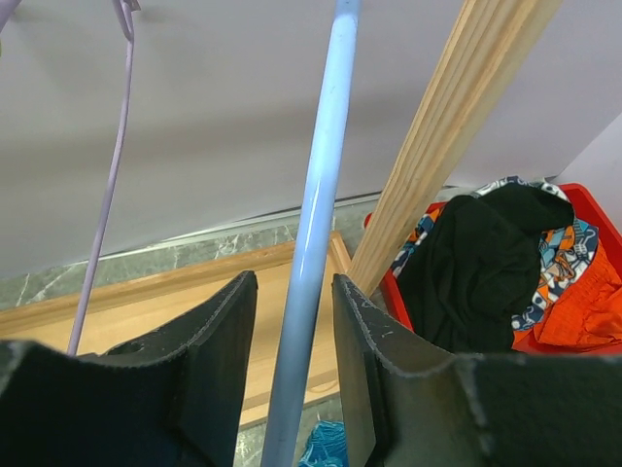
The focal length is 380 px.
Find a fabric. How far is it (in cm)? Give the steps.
Position in the image: (469, 277)
Edge pixels: (427, 236), (535, 289)
Span in pixels = sqrt((535 - 427)^2 + (289 - 236)^2) = 120 px
Actual span ≈ 18.7 cm
Depth = focal length * actual span / span in pixels = 380 * 18.7 / 120 = 59.2 cm
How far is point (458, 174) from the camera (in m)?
0.745
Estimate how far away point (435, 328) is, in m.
0.540
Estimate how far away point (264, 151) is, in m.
0.553
